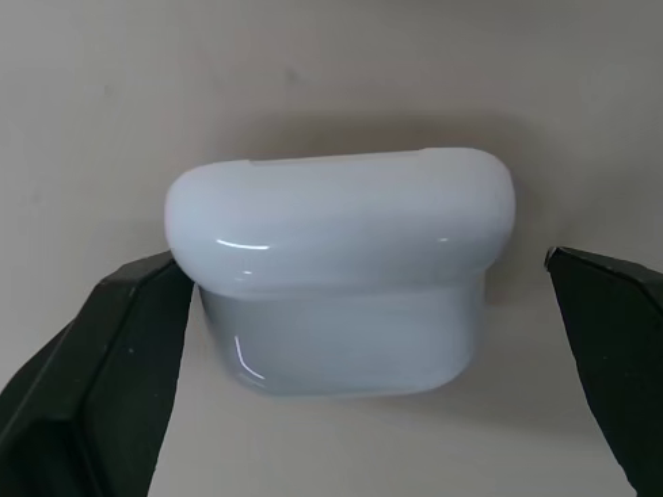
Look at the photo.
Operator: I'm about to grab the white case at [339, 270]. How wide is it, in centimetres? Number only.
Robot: 4.4
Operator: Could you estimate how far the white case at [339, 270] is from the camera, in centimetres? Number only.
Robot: 7.6
